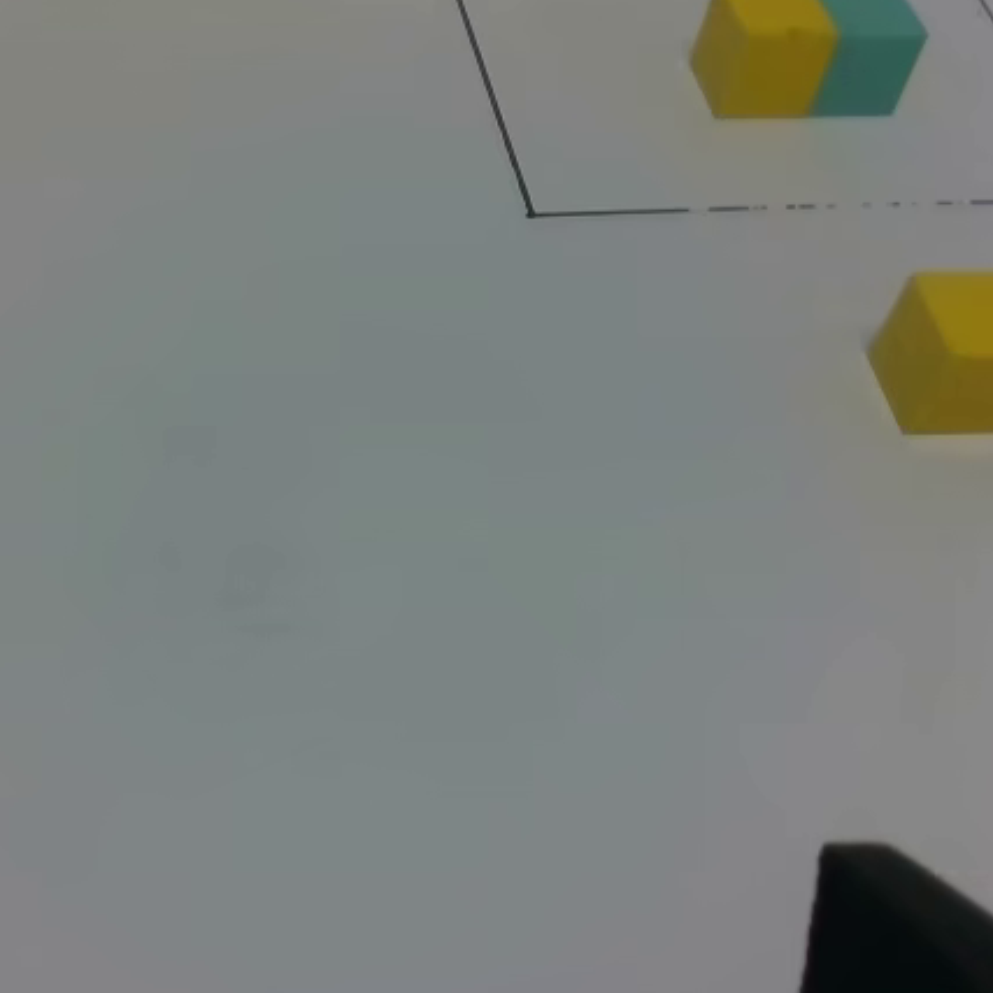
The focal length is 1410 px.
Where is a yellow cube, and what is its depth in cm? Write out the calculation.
Location: (963, 349)
Opposite edges: (966, 273), (966, 431)
Span in pixels = 431 - 273 = 158 px
True span ≈ 5.4 cm
Distance = focal length · true span / span in pixels = 1410 · 5.4 / 158 = 48.2 cm
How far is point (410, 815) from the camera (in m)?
0.387
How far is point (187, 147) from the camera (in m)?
0.557
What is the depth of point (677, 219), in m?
0.550
